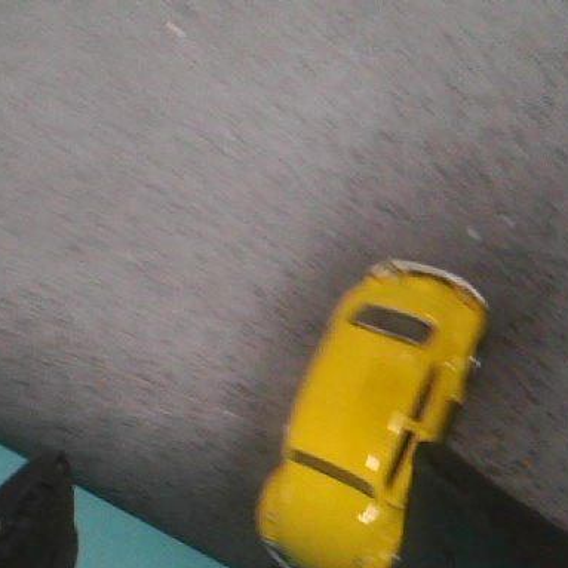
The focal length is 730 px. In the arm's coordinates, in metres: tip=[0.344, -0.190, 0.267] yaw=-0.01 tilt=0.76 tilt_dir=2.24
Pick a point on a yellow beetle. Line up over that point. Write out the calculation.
Yellow beetle: at (395, 362)
Going straight down, the gripper lands at: (440, 515)
Gap right in the picture ≈ -0.003 m
Gap up in the picture ≈ 0.045 m
Picture right, in the arm's axes = (cos(yaw), sin(yaw)) = (cos(-0.01), sin(-0.01)) = (1.000, -0.010)
Picture up, in the arm's axes = (-sin(yaw), cos(yaw)) = (0.010, 1.000)
Move = gap right × picture right + gap up × picture up = -0.003 × (1.000, -0.010) + 0.045 × (0.010, 1.000) = (-0.003, 0.045) m
New position = tip + move = (0.344, -0.190) + (-0.003, 0.045) = (0.341, -0.145) m
Length of the move = √((-0.003)² + 0.045²) = 0.045 m
Lined up before moving (within 0.02 m)? 0.045 ≥ 0.02, so no
